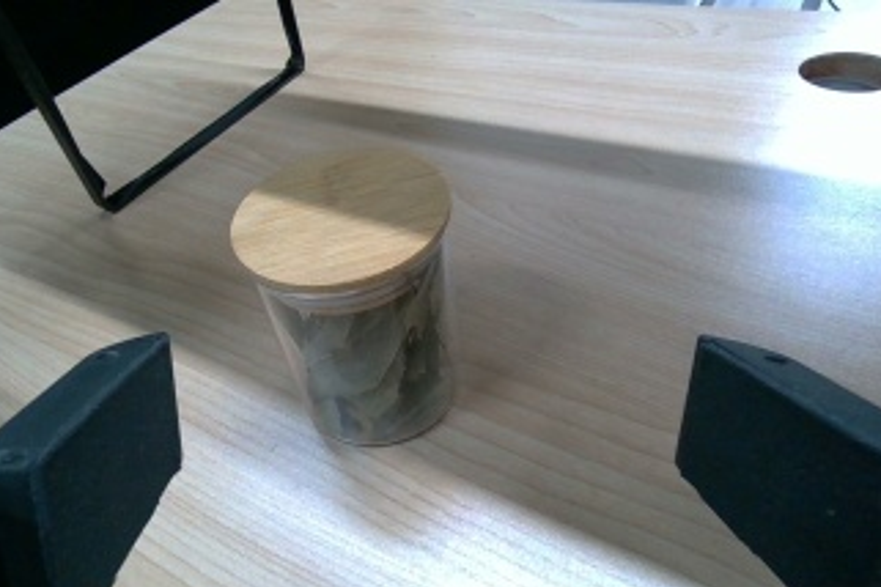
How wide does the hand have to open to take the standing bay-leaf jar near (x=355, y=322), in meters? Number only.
0.055
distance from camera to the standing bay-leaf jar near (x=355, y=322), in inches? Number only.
6.9
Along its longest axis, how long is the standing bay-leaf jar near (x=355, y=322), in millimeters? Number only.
102
